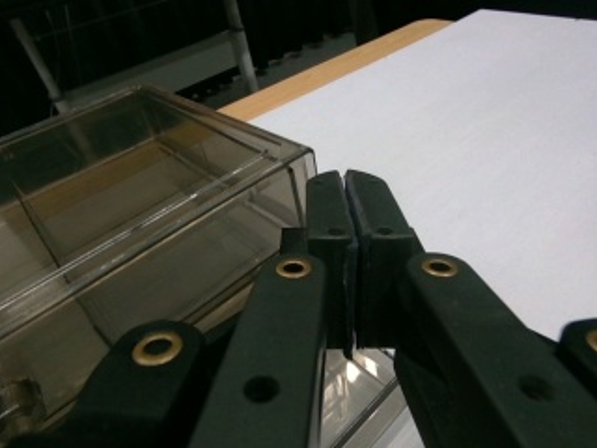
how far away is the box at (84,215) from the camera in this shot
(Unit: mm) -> 198 mm.
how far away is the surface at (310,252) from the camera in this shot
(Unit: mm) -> 83 mm.
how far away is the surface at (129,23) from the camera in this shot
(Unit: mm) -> 1757 mm.
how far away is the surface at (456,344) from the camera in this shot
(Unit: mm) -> 56 mm.
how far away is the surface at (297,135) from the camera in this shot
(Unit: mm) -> 361 mm.
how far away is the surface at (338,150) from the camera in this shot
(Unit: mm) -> 331 mm.
